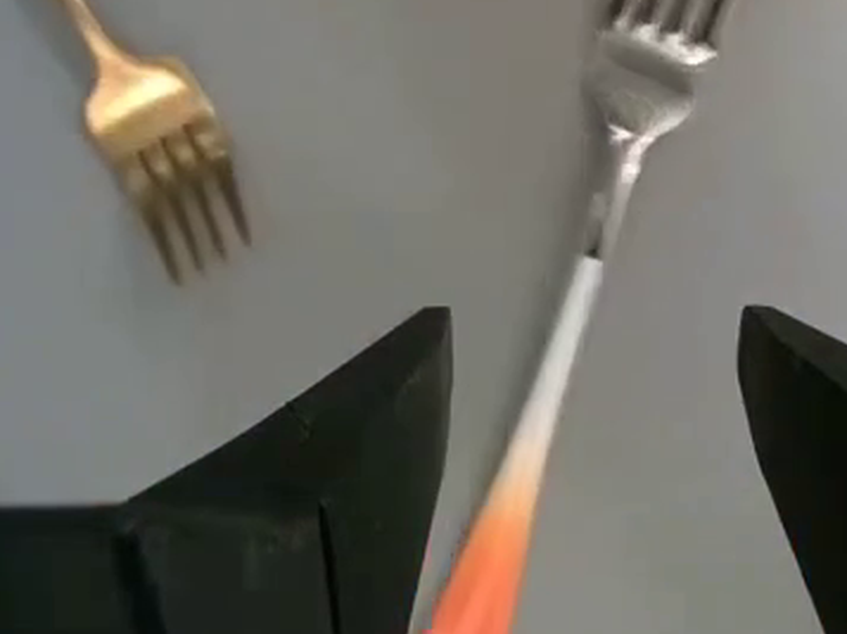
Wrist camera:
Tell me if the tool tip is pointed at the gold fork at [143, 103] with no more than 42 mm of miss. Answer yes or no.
no
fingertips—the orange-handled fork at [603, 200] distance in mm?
72 mm away.
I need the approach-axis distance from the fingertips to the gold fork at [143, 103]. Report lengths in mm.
Roughly 68 mm ahead of the tips.
